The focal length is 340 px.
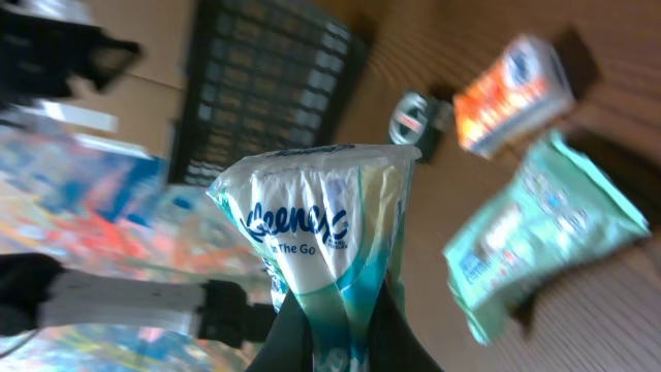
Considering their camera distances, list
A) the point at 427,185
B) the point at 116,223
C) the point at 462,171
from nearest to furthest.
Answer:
the point at 462,171 → the point at 427,185 → the point at 116,223

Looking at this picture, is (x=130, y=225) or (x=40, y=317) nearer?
(x=40, y=317)

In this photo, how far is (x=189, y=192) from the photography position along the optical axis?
106.7 centimetres

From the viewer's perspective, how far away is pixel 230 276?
1.265 m

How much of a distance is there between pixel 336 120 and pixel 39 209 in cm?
98.7

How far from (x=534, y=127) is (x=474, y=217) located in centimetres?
7.9

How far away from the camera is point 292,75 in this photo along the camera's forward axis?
547 millimetres

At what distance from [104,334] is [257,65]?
121.3 cm

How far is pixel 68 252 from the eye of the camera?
1.093m

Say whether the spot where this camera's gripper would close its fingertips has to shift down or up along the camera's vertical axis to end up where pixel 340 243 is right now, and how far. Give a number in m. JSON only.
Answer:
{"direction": "up", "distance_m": 0.022}

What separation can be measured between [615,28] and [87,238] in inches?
52.20

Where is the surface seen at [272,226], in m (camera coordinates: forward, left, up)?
(0.074, 0.012, -0.009)

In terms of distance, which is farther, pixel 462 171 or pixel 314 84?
pixel 314 84

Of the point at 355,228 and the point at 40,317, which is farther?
the point at 40,317

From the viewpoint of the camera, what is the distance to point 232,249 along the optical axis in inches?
47.74

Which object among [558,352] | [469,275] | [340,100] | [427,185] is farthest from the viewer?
[340,100]

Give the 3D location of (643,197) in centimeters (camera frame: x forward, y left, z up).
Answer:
(16.4, -15.7, -0.7)

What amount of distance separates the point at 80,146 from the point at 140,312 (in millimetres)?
692

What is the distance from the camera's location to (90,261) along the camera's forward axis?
1.125 m

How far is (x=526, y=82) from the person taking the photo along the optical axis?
20.9 centimetres

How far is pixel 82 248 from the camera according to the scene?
43.06 inches

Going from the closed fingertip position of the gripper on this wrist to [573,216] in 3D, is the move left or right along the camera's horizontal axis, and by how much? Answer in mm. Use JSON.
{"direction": "right", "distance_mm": 122}

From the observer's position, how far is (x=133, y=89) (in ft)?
2.879

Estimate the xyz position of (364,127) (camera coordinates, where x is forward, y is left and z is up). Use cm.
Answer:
(51.9, -5.7, 8.8)

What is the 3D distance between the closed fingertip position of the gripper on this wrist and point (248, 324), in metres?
0.503

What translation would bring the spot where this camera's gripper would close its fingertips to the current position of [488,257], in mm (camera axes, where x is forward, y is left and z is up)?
(111, -99, -10)

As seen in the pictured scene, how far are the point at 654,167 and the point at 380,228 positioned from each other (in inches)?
6.95
